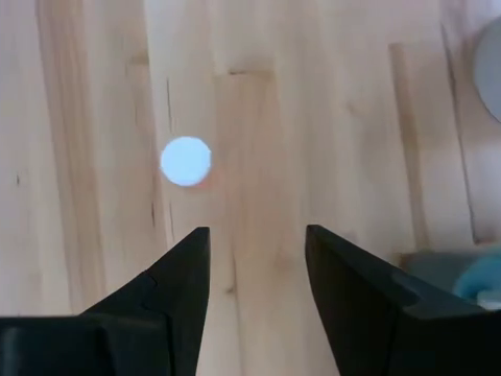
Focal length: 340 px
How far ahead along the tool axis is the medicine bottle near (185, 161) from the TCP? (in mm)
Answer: 76
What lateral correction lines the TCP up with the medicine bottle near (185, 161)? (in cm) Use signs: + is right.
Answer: -3.5
